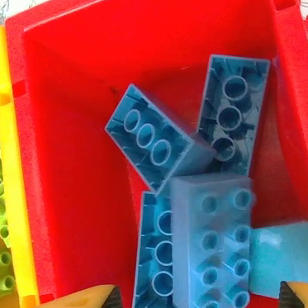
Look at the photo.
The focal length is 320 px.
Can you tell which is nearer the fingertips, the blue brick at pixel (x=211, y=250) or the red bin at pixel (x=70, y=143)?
That's the blue brick.
